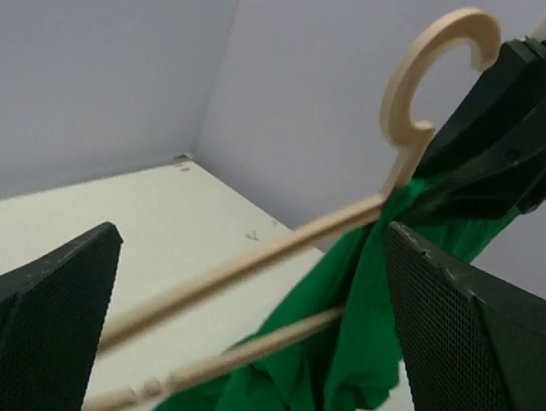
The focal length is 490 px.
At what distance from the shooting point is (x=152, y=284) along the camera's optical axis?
69.5cm

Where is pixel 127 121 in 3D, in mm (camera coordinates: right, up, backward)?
(-273, 158, -908)

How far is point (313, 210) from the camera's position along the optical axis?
989mm

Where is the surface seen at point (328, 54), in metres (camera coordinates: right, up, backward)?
(0.104, 0.283, -0.904)

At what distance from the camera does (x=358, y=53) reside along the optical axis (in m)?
0.871

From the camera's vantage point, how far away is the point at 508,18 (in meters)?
0.720

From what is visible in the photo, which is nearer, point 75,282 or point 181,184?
point 75,282

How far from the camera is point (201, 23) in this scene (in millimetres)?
920

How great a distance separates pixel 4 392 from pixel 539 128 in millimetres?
270

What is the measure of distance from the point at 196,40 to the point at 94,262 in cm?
87.9

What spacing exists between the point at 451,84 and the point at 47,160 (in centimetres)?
68.2

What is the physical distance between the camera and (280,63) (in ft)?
3.174

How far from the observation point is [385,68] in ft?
2.778

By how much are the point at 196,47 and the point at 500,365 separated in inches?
37.21

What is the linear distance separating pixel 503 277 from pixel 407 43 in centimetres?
42.0

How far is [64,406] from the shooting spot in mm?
116

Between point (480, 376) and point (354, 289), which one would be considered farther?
point (354, 289)

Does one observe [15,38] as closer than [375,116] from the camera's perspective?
Yes

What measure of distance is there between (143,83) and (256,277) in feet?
1.345

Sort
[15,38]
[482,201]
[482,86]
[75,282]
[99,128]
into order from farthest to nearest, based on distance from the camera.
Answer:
[99,128] → [15,38] → [482,201] → [482,86] → [75,282]

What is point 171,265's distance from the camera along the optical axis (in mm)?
744

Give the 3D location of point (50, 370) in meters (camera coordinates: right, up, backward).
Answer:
(-0.048, -0.036, -0.108)

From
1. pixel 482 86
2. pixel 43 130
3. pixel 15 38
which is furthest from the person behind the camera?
pixel 43 130
